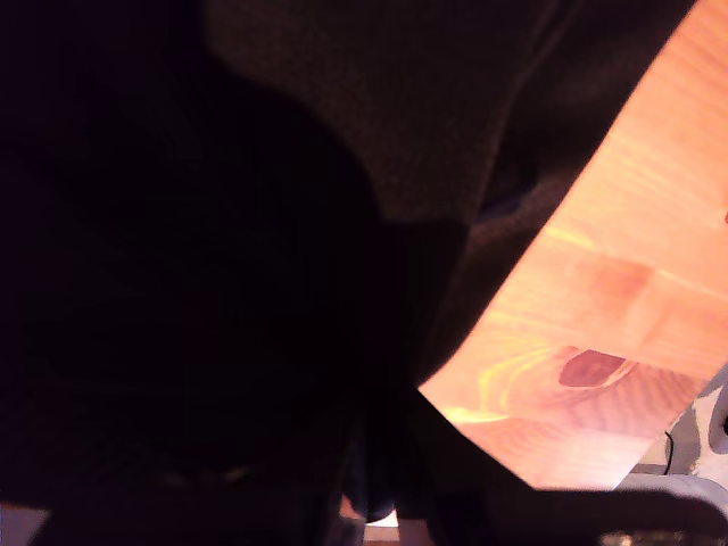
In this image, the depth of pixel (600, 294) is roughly 24.1 centimeters.
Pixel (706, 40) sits 18.6 centimeters from the camera.
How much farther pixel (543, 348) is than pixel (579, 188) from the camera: 4.6 centimeters.
